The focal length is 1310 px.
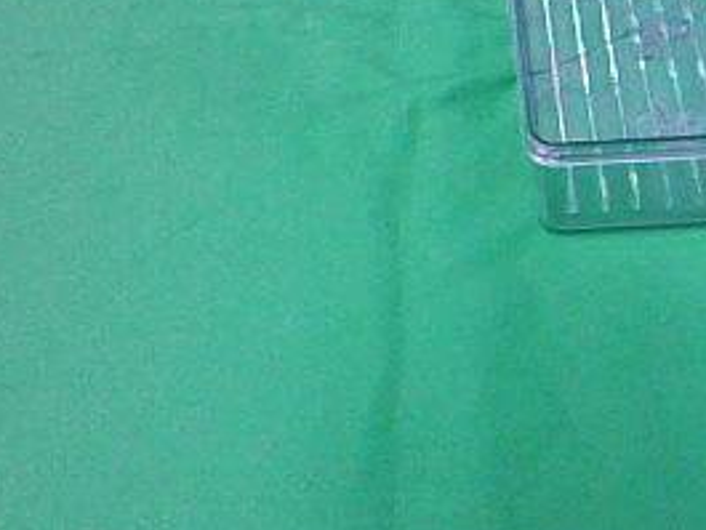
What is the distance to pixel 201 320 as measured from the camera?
43.9cm

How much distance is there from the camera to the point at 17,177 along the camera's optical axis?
1.591 ft

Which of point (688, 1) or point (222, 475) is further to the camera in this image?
point (688, 1)

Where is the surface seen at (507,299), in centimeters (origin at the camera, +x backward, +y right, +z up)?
(-43.0, 5.1, -1.2)

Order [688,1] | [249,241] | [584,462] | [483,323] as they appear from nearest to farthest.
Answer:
[584,462]
[483,323]
[249,241]
[688,1]

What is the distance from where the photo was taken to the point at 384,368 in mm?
420

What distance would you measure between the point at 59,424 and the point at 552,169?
171 mm

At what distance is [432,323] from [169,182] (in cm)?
11.4

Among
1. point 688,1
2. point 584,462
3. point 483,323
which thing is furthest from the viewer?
point 688,1

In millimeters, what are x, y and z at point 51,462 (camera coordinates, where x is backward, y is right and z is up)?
(-415, -89, -58)

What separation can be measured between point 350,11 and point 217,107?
6.9 cm

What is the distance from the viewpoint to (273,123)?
48.7 cm

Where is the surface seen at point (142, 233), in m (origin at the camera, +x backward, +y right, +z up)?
(-0.463, -0.072, 0.011)

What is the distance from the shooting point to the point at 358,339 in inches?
16.84

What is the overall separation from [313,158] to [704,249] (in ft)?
0.47

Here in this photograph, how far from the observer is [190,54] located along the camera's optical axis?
513 millimetres

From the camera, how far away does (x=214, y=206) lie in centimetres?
46.7

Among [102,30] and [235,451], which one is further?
[102,30]

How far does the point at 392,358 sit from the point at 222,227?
0.08 metres

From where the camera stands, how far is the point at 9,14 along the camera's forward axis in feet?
1.76

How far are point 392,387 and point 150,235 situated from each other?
0.348ft

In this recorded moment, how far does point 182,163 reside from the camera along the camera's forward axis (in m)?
0.48

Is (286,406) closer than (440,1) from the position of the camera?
Yes
